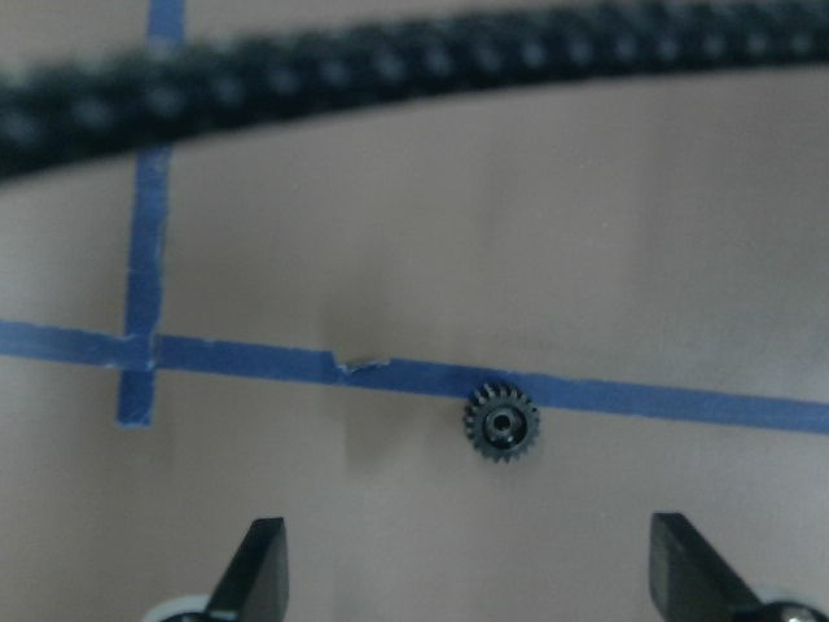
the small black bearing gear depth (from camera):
7 inches
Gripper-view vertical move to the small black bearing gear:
up
